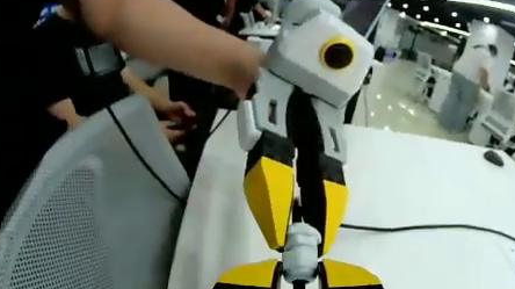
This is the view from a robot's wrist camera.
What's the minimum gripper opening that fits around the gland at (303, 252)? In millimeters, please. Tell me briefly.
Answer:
The breadth of the gland at (303, 252) is about 16 mm.
